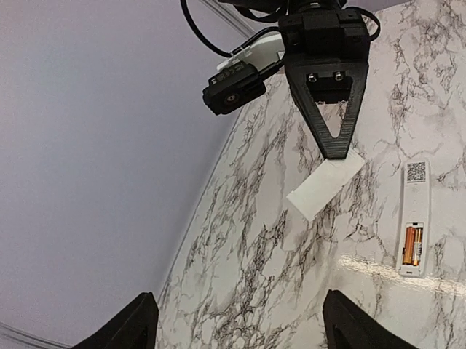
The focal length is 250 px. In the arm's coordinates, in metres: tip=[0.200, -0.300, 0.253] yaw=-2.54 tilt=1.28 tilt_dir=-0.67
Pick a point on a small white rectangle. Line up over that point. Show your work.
Small white rectangle: pixel (321, 187)
Spot straight below the gripper: (387, 320)
Error right in the image ~ 0.024 m (measured parallel to the ground, though from here the point appears left of the landing spot)
Error up in the image ~ 0.086 m
Image right, in the arm's axes = (cos(yaw), sin(yaw)) = (cos(-2.54), sin(-2.54)) = (-0.824, -0.566)
Image up, in the arm's axes = (-sin(yaw), cos(yaw)) = (0.566, -0.824)
Move = error right * image right + error up * image up = 0.024 * (-0.824, -0.566) + 0.086 * (0.566, -0.824) = (0.029, -0.084) m
Target = tip + move = (0.200, -0.300) + (0.029, -0.084) = (0.229, -0.384) m
Length of the move = sqrt(0.029**2 + (-0.084)**2) = 0.089 m
Lined up already (within 0.02 m)? 0.089 >= 0.02, so no
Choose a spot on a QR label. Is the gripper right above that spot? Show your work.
QR label: pixel (416, 170)
Spot straight below the gripper: (387, 320)
Error right in the image ~ 0.103 m
Error up in the image ~ 0.156 m
Image right, in the arm's axes = (cos(yaw), sin(yaw)) = (cos(-2.54), sin(-2.54)) = (-0.824, -0.566)
Image up, in the arm's axes = (-sin(yaw), cos(yaw)) = (0.566, -0.824)
Move = error right * image right + error up * image up = 0.103 * (-0.824, -0.566) + 0.156 * (0.566, -0.824) = (0.003, -0.187) m
Target = tip + move = (0.200, -0.300) + (0.003, -0.187) = (0.203, -0.487) m
Length of the move = sqrt(0.003**2 + (-0.187)**2) = 0.187 m
Lined up (within 0.02 m)? 0.187 >= 0.02, so no
